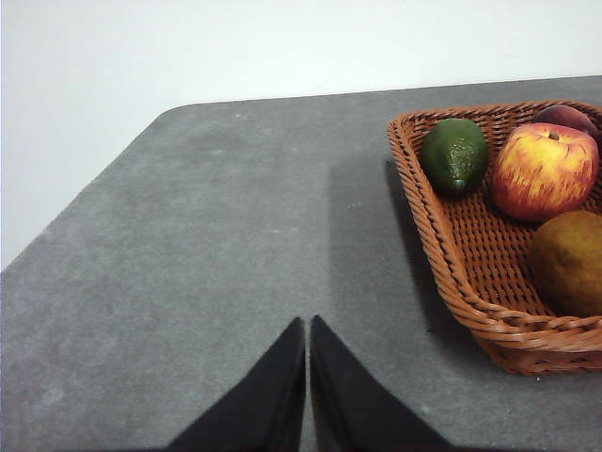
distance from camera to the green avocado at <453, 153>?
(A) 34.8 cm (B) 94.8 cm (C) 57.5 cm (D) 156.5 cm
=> (A) 34.8 cm
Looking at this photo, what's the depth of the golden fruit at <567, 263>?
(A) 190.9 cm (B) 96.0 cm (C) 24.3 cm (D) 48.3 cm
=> (C) 24.3 cm
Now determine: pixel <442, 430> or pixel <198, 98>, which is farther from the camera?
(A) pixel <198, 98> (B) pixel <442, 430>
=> (A) pixel <198, 98>
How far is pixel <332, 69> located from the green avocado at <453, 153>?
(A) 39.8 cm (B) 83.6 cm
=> (A) 39.8 cm
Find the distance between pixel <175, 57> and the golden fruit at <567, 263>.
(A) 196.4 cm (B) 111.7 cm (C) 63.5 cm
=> (C) 63.5 cm
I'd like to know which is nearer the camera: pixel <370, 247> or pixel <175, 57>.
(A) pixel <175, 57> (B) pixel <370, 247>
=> (B) pixel <370, 247>
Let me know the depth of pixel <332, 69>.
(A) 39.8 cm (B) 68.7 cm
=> (B) 68.7 cm
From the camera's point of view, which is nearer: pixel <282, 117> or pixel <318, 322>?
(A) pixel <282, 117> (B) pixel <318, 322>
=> (B) pixel <318, 322>
